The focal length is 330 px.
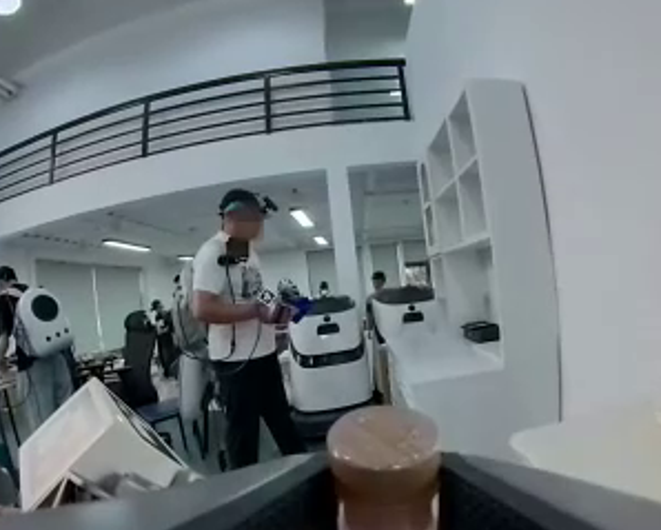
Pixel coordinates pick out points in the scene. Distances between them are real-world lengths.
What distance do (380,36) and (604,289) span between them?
445.2cm

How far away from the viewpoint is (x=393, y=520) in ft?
0.281

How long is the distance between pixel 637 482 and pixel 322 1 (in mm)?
5177

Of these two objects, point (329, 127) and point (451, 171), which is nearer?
point (451, 171)

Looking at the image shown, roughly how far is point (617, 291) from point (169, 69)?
5.032 metres

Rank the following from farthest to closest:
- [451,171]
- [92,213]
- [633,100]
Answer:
[92,213] > [451,171] > [633,100]

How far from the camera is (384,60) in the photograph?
360.3 centimetres

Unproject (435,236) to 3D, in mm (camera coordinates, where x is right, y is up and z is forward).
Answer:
(594, 170, 1837)

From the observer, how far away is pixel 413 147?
330.0 centimetres

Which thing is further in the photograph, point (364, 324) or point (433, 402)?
point (364, 324)

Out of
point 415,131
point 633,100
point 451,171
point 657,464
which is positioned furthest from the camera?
point 415,131

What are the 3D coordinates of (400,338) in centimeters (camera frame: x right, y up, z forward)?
(45.2, -48.2, 212.7)

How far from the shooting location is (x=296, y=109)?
3663mm

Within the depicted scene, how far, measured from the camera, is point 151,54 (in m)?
3.966

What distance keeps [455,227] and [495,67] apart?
0.838m

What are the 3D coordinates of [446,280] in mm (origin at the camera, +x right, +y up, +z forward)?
(637, -83, 1763)

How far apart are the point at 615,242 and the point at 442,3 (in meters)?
2.138

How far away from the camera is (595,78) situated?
2.299 feet

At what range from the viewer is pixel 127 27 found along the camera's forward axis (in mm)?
3758

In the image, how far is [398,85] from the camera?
3565mm

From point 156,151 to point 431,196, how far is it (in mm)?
3350

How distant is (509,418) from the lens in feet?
3.557

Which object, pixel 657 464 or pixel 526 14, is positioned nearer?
pixel 657 464
